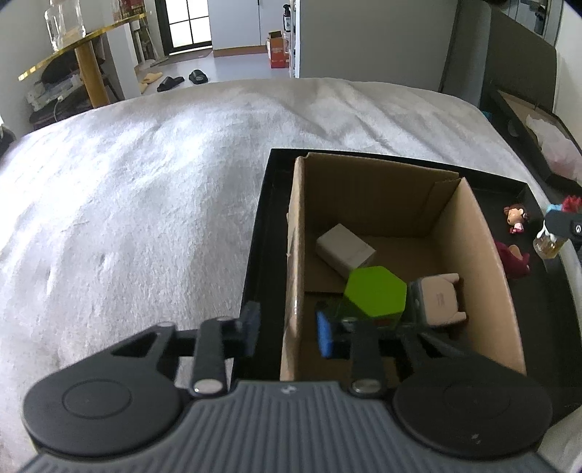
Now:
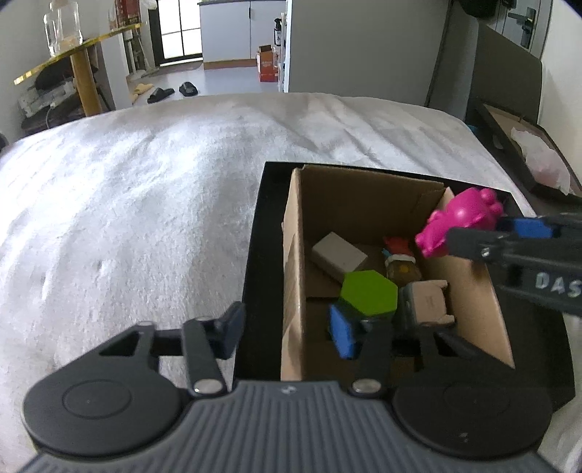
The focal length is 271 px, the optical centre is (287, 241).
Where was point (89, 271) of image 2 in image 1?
[92, 265]
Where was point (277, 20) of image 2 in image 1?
[286, 6]
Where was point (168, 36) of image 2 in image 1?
[177, 25]
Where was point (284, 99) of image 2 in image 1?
[293, 84]
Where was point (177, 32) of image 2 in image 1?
[185, 20]
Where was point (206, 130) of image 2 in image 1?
[212, 118]
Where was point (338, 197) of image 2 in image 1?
[345, 186]
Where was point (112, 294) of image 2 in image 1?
[114, 288]
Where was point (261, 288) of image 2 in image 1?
[264, 282]
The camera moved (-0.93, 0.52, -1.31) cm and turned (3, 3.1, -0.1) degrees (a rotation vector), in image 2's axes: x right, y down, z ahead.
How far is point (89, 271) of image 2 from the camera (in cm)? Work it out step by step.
In image 1: (92, 265)
Lens distortion: too large to triangulate
Estimated depth ≈ 26.3 cm
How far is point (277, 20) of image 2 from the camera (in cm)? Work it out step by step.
In image 1: (286, 6)
Lens distortion: too large to triangulate
Estimated depth ≈ 132.8 cm
